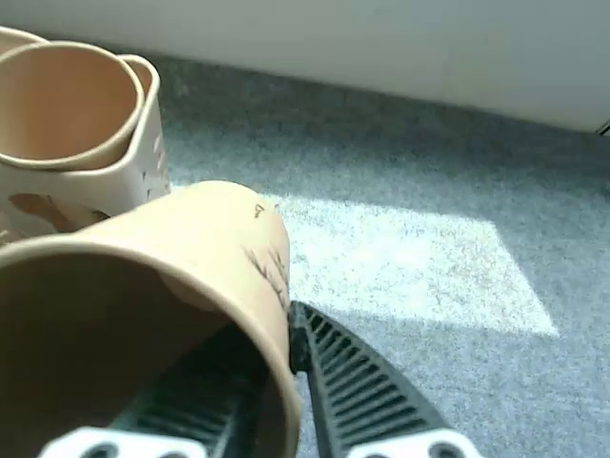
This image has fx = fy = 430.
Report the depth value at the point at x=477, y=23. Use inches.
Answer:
Approximately 16.1 inches.
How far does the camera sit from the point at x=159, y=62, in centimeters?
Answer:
Approximately 43.5 centimeters.
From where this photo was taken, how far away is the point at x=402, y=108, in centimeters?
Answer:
Approximately 47.9 centimeters.
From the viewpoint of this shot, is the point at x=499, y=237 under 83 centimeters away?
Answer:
Yes.
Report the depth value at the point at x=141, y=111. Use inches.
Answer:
Approximately 7.8 inches.
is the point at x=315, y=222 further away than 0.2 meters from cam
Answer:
Yes.
